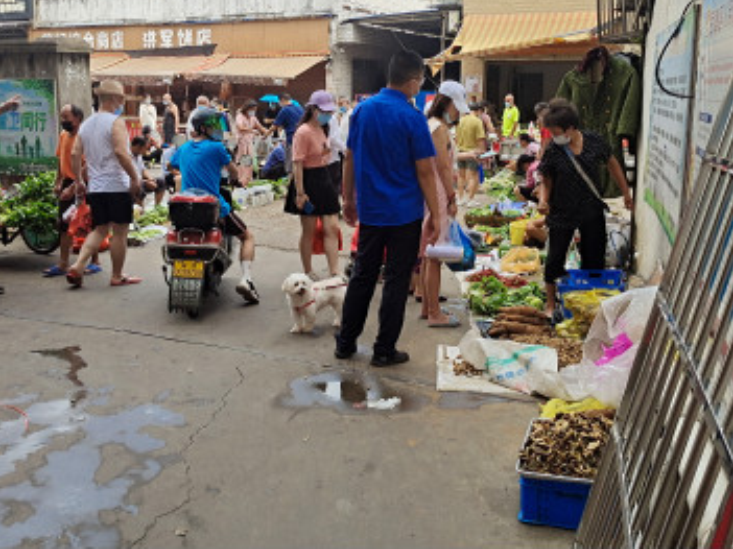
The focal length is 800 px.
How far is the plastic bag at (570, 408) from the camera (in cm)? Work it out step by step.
Edge pixels: (539, 417), (607, 406)
True span ≈ 37.3 cm
Span in the image = √((607 − 539)² + (417 − 406)²) = 69 px
Distance = focal length × true span / span in the image = 800 × 37.3 / 69 = 432.5 cm
